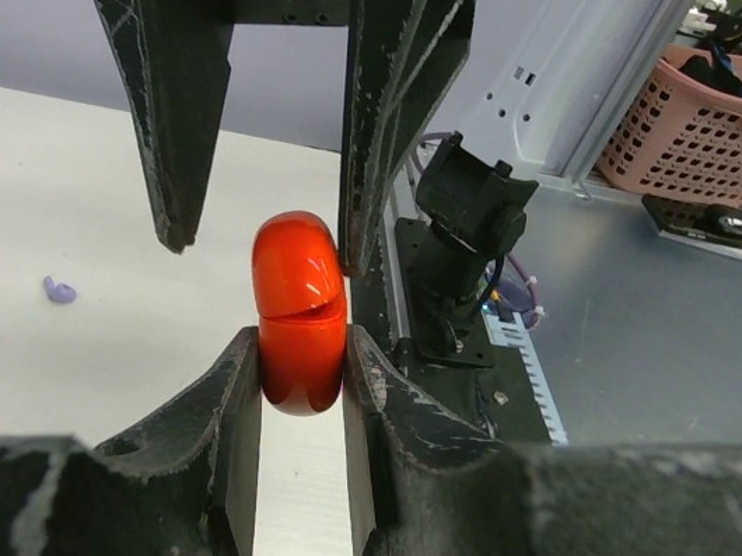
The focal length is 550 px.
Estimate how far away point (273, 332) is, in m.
0.121
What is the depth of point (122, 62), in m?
0.125
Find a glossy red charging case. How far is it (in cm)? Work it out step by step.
Location: (300, 311)
Opposite edges: (293, 211), (309, 412)
Apparent size = sqrt((309 - 293)**2 + (412 - 211)**2) = 202 px
Real size ~ 4.7 cm
Distance from the camera = focal length * real size / apparent size = 550 * 4.7 / 202 = 12.8 cm
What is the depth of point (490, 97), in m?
0.421
